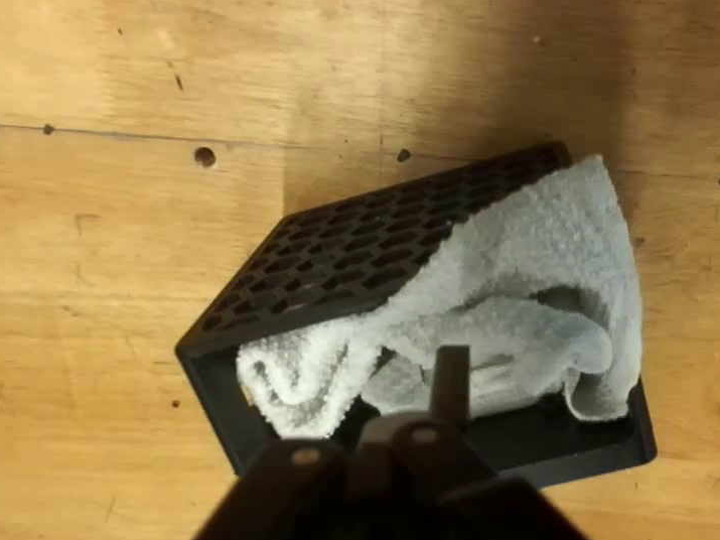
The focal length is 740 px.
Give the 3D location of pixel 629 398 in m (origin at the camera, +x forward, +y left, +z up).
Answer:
(0.221, -0.084, -0.040)

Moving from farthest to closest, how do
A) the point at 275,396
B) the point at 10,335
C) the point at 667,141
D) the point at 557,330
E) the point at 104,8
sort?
the point at 10,335 → the point at 104,8 → the point at 667,141 → the point at 275,396 → the point at 557,330

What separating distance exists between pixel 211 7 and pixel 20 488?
285 mm

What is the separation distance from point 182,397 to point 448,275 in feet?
0.794

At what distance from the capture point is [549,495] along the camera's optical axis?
0.393 meters

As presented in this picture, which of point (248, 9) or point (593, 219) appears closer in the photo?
point (593, 219)

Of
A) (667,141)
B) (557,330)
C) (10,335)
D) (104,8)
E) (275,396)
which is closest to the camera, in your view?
(557,330)

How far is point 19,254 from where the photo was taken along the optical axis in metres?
0.383

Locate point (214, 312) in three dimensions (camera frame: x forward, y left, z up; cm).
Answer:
(25.1, 4.6, -1.4)

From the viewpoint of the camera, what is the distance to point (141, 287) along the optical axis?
38.0cm

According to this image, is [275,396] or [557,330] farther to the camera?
[275,396]

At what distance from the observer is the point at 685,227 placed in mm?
326

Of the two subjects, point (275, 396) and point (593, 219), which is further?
point (275, 396)

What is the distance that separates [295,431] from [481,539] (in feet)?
0.530

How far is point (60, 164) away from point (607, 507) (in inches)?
12.79

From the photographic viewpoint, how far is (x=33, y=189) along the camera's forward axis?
1.212 feet

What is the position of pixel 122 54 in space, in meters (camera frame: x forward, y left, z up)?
(0.339, 0.100, 0.092)

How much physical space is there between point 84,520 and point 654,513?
319 millimetres

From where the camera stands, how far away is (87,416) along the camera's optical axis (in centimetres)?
41.4

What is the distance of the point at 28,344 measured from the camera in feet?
1.320

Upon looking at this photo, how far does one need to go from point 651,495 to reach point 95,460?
0.303 meters

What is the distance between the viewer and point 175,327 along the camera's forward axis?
0.386 meters

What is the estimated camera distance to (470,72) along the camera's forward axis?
0.316 m
